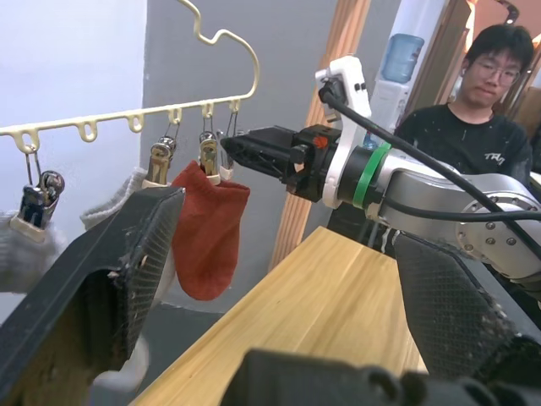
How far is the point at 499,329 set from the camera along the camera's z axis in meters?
0.063

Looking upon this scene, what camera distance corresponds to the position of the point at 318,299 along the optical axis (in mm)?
513

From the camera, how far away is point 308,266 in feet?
1.931

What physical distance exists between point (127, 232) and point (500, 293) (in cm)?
7.9

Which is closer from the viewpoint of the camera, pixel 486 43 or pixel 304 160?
pixel 304 160

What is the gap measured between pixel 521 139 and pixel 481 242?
985 mm

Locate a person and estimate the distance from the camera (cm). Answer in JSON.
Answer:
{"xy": [478, 109], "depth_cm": 97.0}

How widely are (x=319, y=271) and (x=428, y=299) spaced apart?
50.5 cm

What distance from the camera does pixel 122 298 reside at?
6.2 centimetres

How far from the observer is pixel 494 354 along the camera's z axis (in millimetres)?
63

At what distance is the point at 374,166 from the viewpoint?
9.86 inches

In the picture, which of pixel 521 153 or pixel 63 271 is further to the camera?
pixel 521 153

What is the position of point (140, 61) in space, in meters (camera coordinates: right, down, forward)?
(-0.385, -0.424, 0.979)

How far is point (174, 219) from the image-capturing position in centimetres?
9.3

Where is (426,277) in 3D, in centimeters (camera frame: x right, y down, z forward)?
(4.1, 2.0, 8.7)

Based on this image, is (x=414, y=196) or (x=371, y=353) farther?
(x=371, y=353)

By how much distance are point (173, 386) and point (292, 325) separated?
0.173m

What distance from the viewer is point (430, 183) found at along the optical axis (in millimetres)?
233
